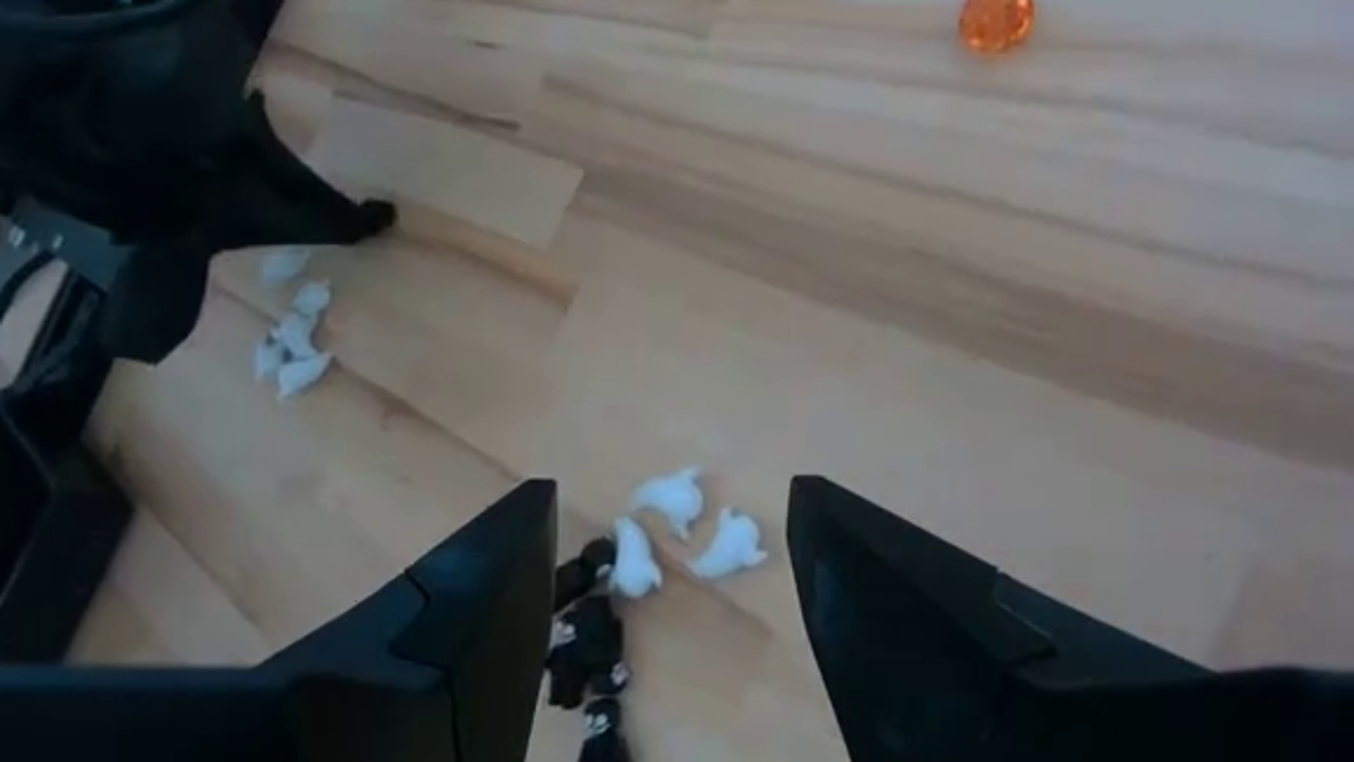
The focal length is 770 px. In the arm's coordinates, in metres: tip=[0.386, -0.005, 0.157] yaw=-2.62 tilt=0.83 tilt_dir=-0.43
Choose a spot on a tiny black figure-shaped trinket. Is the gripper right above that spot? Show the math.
Tiny black figure-shaped trinket: at (605, 709)
Where the gripper would land: (916, 554)
Error right in the image ≈ -0.108 m
Error up in the image ≈ -0.051 m
Image right, in the arm's axes = (cos(yaw), sin(yaw)) = (cos(-2.62), sin(-2.62)) = (-0.867, -0.498)
Image up, in the arm's axes = (-sin(yaw), cos(yaw)) = (0.498, -0.867)
Move = error right × image right + error up × image up = -0.108 × (-0.867, -0.498) + (-0.051) × (0.498, -0.867) = (0.068, 0.098) m
Target = tip + move = (0.386, -0.005) + (0.068, 0.098) = (0.454, 0.093) m
Length of the move = √(0.068² + 0.098²) = 0.119 m
Lined up (within 0.02 m)? 0.119 ≥ 0.02, so no
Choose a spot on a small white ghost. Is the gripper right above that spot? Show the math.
Small white ghost: at (734, 553)
Where the gripper would land: (916, 554)
Error right in the image ≈ -0.057 m
Error up in the image ≈ 0.002 m
Image right, in the arm's axes = (cos(yaw), sin(yaw)) = (cos(-2.62), sin(-2.62)) = (-0.867, -0.498)
Image up, in the arm's axes = (-sin(yaw), cos(yaw)) = (0.498, -0.867)
Move = error right × image right + error up × image up = -0.057 × (-0.867, -0.498) + 0.002 × (0.498, -0.867) = (0.050, 0.027) m
Target = tip + move = (0.386, -0.005) + (0.050, 0.027) = (0.436, 0.022) m
Length of the move = √(0.050² + 0.027²) = 0.057 m
Lined up (within 0.02 m)? 0.057 ≥ 0.02, so no
